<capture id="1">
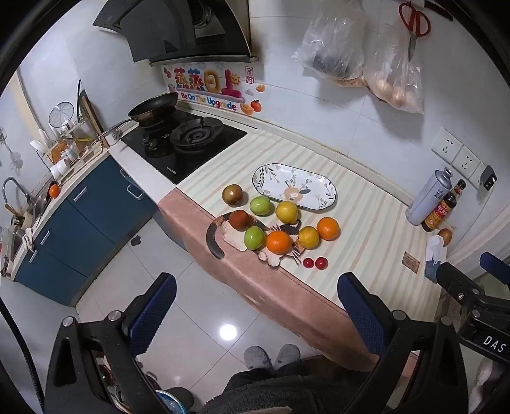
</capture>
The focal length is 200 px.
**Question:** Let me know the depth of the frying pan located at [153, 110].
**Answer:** 80.1 centimeters

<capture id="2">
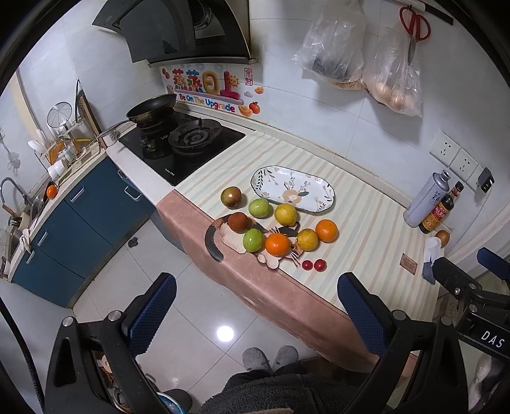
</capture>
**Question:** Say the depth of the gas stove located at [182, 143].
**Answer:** 79.2 centimeters

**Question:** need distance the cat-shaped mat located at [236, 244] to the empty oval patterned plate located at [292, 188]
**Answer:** 26.6 centimeters

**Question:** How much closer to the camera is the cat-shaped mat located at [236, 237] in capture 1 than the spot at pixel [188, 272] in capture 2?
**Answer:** 73.8 centimeters

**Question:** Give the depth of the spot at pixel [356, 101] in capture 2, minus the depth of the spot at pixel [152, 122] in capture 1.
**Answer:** -39.0 centimeters

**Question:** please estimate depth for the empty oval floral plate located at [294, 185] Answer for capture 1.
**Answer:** 64.5 centimeters

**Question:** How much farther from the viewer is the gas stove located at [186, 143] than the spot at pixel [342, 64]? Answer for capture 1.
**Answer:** 41.8 centimeters

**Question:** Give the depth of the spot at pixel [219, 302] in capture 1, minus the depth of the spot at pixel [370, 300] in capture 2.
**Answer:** 109.1 centimeters

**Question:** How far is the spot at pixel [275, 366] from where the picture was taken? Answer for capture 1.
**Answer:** 88.9 centimeters

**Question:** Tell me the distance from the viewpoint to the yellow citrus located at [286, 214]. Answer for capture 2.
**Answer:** 53.6 centimeters

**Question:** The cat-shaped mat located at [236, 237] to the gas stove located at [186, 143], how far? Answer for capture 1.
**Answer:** 50.8 centimeters

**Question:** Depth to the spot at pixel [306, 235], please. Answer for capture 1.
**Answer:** 49.2 centimeters

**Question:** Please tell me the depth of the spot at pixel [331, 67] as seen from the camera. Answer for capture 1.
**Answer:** 37.7 centimeters

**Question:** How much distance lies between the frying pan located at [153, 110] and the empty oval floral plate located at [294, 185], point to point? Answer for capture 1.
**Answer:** 81.2 centimeters

